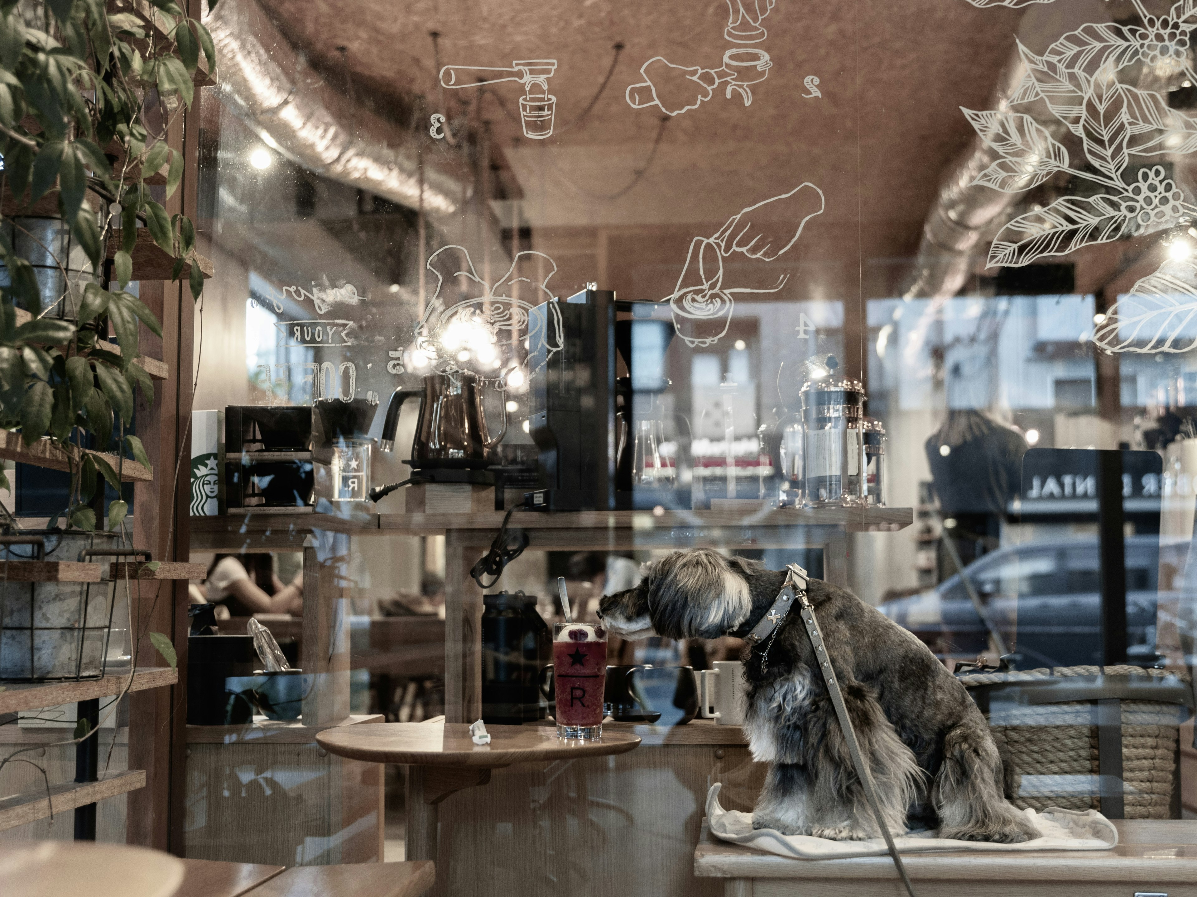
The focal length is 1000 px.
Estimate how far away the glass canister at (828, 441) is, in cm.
226.8
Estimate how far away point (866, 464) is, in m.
2.26
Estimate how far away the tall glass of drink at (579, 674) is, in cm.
195.0
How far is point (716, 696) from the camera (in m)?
2.22
